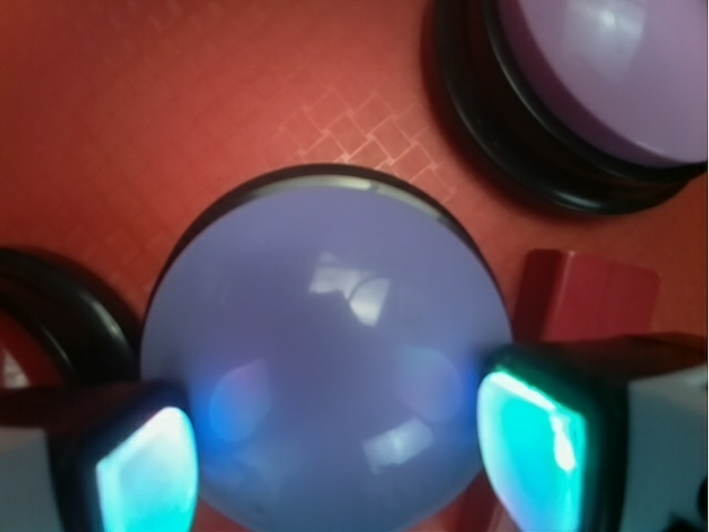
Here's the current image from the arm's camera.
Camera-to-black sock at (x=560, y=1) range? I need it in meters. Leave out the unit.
not in view

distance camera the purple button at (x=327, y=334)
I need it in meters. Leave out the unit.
0.062

